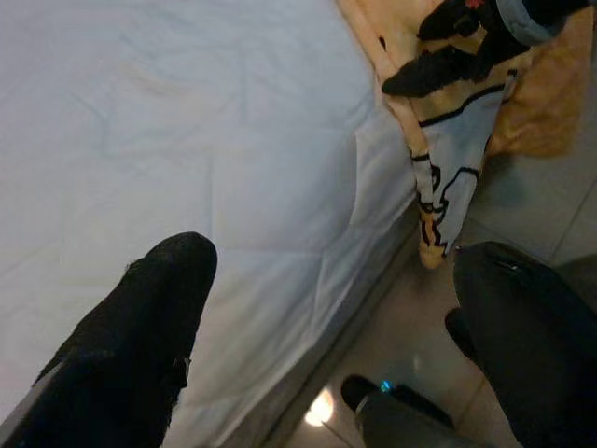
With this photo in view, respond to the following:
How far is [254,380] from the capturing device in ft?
1.01

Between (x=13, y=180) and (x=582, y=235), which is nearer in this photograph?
(x=13, y=180)

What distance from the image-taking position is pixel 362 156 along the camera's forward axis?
0.34 metres

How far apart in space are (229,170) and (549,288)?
0.27 meters

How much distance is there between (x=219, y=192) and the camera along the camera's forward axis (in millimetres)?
305

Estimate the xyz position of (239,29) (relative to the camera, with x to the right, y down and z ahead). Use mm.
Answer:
(-62, -192, 370)

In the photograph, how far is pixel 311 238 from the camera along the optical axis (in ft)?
1.04

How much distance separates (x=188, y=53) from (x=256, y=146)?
128mm

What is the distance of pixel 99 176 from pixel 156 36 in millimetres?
160

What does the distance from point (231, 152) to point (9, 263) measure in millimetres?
192

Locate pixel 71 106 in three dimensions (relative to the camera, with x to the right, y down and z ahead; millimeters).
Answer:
(-215, -111, 351)

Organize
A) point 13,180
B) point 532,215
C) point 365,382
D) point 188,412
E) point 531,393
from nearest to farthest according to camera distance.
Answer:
point 531,393, point 188,412, point 13,180, point 365,382, point 532,215

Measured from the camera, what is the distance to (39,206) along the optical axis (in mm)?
312

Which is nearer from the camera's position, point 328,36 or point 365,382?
point 328,36

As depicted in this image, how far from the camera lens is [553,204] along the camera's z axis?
2.968 ft

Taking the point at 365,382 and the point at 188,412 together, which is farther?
the point at 365,382

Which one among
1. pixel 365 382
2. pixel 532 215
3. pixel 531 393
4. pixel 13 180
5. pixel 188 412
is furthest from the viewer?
pixel 532 215

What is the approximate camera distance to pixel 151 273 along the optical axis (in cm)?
7.7

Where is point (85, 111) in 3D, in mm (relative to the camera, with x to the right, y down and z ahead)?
(-200, -105, 348)

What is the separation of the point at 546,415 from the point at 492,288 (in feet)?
0.08

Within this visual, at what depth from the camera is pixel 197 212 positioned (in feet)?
0.98

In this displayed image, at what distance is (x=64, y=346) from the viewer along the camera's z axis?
6.0cm

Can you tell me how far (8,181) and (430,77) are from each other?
0.36m
